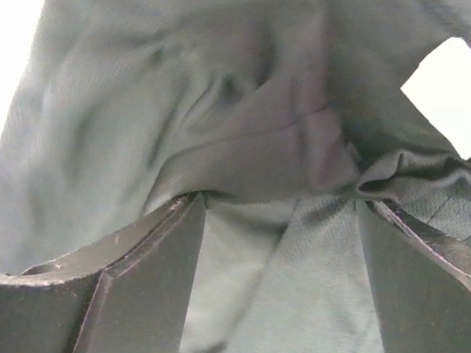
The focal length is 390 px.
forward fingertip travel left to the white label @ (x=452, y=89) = 1.0 cm.
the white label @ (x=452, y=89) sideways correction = 5.4 cm to the right.
